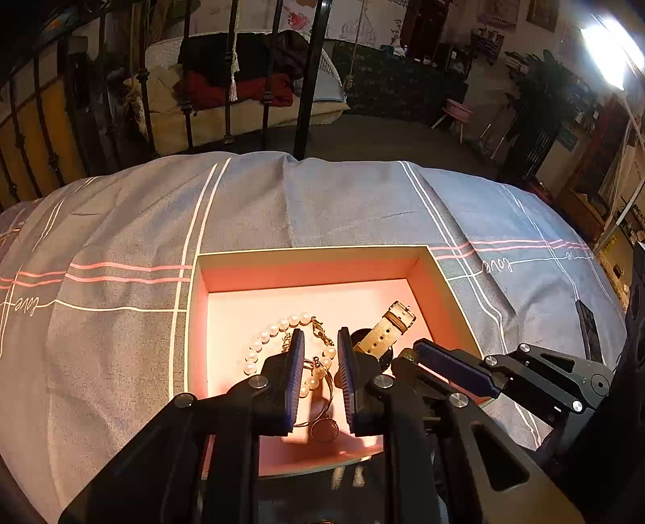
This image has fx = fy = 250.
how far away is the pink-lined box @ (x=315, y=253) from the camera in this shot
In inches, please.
It's 7.4 inches away.

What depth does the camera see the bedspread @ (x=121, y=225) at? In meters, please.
Roughly 0.202 meters.

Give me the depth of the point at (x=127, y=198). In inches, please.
Approximately 9.2 inches.

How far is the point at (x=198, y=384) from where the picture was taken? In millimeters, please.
Looks like 130 millimeters.

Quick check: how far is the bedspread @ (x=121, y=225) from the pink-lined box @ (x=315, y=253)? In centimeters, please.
The distance is about 21.7 centimeters.

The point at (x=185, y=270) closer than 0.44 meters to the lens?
yes

